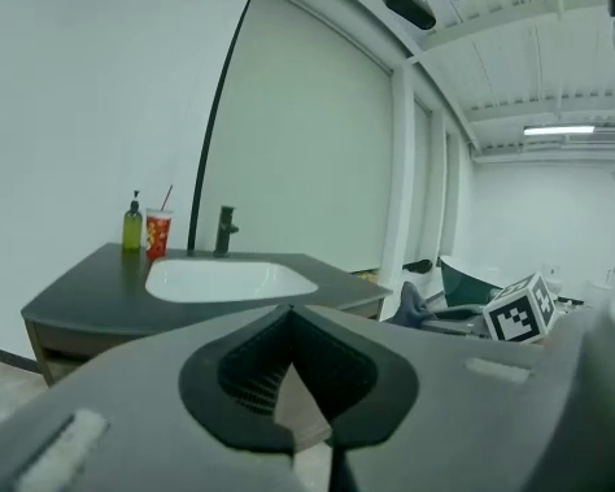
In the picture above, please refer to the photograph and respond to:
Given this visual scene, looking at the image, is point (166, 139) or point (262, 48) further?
point (262, 48)

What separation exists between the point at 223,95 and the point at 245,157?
336 millimetres

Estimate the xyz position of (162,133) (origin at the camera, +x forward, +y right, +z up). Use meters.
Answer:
(0.531, -0.538, 0.405)

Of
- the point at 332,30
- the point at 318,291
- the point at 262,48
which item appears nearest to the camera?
the point at 318,291

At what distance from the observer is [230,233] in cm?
63.4

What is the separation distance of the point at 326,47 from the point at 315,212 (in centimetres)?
121.7

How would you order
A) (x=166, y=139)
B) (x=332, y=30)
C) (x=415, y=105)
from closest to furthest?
(x=166, y=139), (x=332, y=30), (x=415, y=105)

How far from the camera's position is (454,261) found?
73.77 inches

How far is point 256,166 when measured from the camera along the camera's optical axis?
90.3 cm

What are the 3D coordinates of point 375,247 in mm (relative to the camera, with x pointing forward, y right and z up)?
(1645, 576, -20)

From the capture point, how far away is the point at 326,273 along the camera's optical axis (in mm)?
634

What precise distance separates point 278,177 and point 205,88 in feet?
1.831

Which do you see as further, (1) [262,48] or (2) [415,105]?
(2) [415,105]

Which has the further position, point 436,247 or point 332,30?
point 436,247

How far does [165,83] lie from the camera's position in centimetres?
47.0

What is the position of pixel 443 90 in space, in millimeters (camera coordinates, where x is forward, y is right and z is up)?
(1643, 1687, 1743)

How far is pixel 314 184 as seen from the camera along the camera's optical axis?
1145 millimetres

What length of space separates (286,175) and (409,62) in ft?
6.048

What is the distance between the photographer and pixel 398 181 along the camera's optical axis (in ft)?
5.092

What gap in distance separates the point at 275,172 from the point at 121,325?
92.9 cm

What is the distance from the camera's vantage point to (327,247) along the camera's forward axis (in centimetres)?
131.4

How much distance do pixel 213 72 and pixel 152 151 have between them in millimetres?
432

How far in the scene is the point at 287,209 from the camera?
1.068 m
